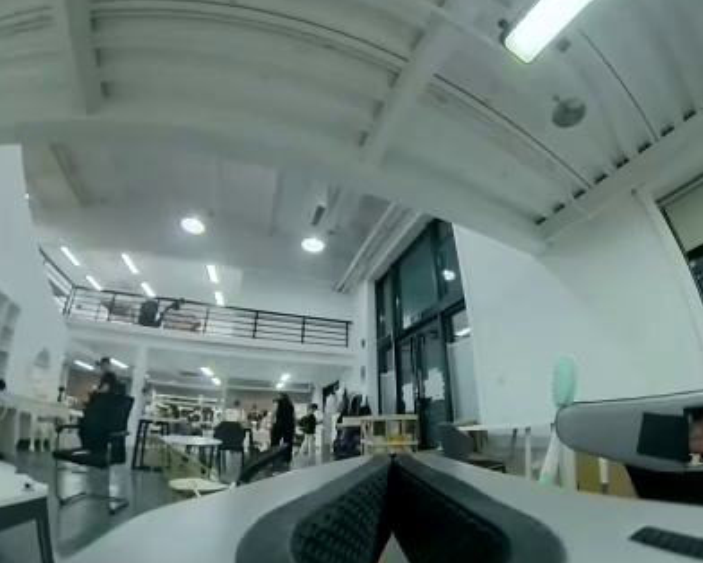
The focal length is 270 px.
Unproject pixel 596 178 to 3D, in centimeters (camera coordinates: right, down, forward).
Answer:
(202.5, -96.7, 172.7)

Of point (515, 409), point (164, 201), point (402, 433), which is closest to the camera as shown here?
point (515, 409)

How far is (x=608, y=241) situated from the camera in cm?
168.9

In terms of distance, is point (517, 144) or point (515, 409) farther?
point (515, 409)

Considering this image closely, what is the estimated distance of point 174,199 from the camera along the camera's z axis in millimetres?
5811

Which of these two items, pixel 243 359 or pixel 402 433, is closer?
pixel 402 433

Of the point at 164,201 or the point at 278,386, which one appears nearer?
the point at 164,201

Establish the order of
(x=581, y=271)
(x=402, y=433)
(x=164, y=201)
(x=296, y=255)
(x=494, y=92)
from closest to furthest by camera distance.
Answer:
(x=494, y=92) → (x=581, y=271) → (x=402, y=433) → (x=164, y=201) → (x=296, y=255)

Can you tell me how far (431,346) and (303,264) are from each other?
437.2 cm

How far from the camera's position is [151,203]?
19.035 ft

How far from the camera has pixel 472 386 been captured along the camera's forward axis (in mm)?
3293

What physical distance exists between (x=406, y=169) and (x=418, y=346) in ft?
11.602

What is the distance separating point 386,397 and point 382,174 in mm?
5019

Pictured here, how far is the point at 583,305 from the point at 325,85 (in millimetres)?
2529

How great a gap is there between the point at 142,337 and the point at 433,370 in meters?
6.265

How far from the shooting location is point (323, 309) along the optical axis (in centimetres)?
740.7

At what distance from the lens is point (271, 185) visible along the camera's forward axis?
223.82 inches

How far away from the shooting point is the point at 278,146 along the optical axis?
5.083ft

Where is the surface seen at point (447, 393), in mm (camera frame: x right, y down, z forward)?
(1425, 1676, 3654)

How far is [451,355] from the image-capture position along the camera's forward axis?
12.667 ft

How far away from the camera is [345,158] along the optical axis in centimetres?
168.1

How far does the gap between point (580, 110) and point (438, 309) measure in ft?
11.552

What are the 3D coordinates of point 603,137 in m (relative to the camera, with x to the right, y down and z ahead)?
(1.760, -1.138, 1.388)
